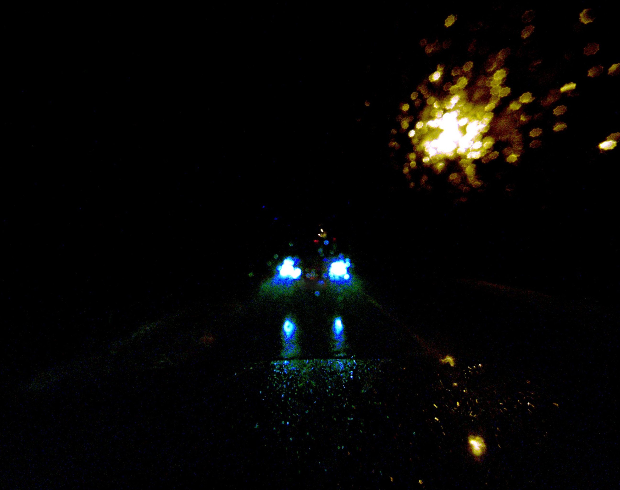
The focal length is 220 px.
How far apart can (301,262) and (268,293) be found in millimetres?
1863

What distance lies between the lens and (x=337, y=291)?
19.6ft

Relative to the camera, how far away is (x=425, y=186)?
1341 centimetres

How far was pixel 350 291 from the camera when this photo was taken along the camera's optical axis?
7.67 m

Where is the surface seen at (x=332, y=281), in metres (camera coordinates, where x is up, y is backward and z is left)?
(-0.94, -6.00, -0.59)

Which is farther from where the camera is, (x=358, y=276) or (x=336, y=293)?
(x=358, y=276)

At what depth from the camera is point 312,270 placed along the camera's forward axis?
601 cm

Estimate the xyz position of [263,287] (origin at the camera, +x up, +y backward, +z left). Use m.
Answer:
(-1.58, -8.66, 1.89)

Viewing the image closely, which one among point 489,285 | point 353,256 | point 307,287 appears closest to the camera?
point 307,287

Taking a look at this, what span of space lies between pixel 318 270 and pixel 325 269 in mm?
281

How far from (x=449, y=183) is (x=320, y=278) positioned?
9971mm

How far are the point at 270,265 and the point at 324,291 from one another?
40.8 feet

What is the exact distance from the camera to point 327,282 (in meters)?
5.85

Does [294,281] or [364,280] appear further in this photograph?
[364,280]

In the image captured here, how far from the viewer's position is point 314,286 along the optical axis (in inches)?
231

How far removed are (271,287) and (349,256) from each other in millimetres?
20617

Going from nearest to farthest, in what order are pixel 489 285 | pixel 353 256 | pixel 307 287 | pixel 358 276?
pixel 307 287 < pixel 489 285 < pixel 358 276 < pixel 353 256

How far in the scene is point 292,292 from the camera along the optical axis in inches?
234

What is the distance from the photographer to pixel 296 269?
6.18 metres

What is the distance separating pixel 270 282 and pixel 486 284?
8.75 meters

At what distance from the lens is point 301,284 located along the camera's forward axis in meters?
5.88

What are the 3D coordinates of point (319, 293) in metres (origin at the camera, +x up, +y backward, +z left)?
(-1.25, -5.83, -0.24)

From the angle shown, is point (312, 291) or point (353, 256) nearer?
point (312, 291)
